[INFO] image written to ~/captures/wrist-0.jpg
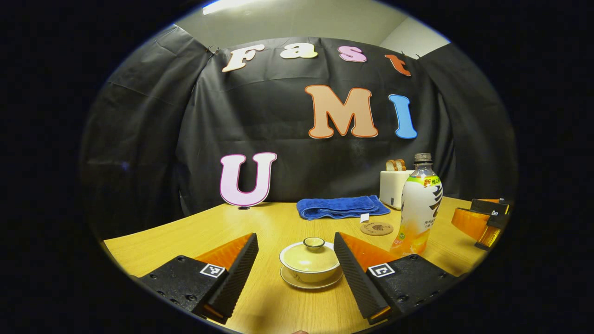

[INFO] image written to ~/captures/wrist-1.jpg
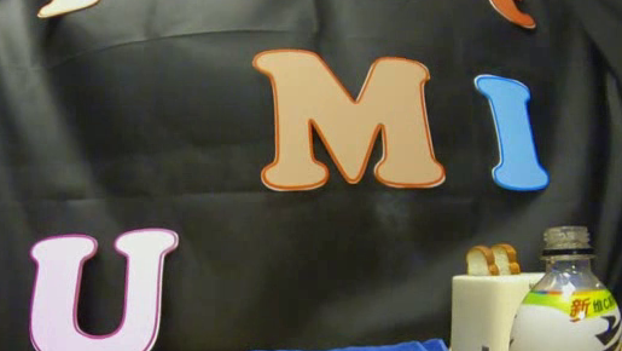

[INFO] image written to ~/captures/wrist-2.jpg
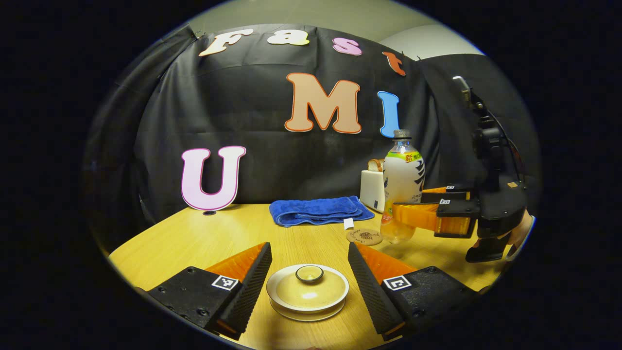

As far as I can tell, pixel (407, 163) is 7.5 inches from the camera.
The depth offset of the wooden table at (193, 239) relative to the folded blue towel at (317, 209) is -8.2 inches.
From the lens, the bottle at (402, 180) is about 7.8 inches away.
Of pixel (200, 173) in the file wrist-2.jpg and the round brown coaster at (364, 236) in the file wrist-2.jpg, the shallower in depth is the round brown coaster at (364, 236) in the file wrist-2.jpg.
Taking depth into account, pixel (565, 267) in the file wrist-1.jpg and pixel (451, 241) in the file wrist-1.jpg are 22.9 inches apart.
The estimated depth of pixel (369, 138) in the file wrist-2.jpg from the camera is 27.8 inches.
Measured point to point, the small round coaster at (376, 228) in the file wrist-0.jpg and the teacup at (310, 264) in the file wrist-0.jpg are 10.9 inches apart.
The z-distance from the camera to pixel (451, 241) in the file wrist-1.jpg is 28.7 inches.
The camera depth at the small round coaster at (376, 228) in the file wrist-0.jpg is 12.7 inches.
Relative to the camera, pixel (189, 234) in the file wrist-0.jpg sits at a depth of 11.4 inches.
